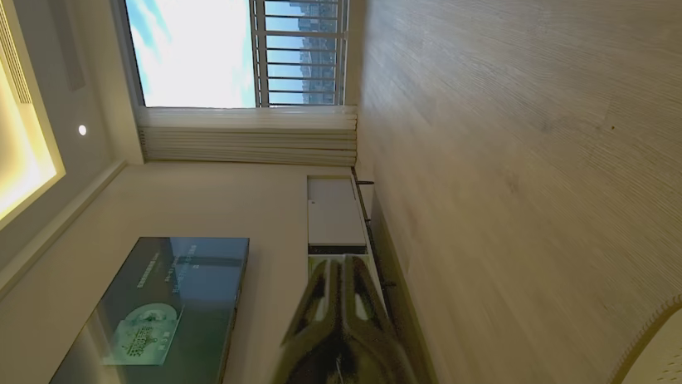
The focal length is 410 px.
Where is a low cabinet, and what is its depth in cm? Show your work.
Pixel: (334, 215)
Endpoints: (308, 231), (367, 231)
Apparent size = 367 − 308 = 59 px
True size ≈ 33.1 cm
Depth = focal length × true size ÷ apparent size = 410 × 33.1 ÷ 59 = 230.0 cm
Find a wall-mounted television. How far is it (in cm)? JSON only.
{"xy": [156, 316], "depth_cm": 217.8}
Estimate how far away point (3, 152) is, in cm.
293.2
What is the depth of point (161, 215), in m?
3.287
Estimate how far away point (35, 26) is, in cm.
319.4
